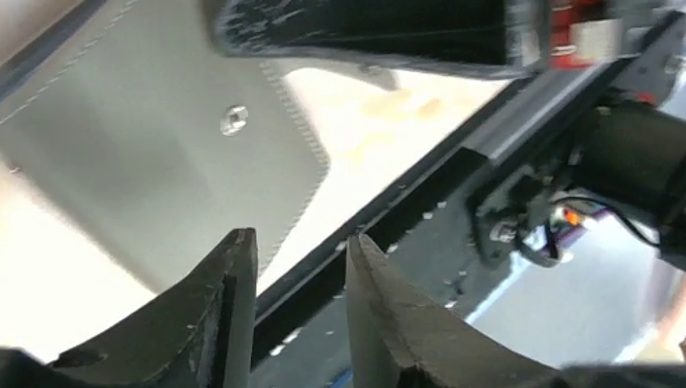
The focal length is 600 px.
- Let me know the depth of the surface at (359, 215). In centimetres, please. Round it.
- Roughly 28 centimetres.
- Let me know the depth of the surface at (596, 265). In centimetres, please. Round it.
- Roughly 52 centimetres.
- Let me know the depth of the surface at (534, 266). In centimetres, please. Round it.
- Roughly 44 centimetres.
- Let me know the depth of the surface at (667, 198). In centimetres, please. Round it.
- Roughly 32 centimetres.
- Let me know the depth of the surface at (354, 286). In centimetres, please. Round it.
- Roughly 11 centimetres.
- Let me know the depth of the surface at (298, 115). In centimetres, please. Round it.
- Roughly 21 centimetres.
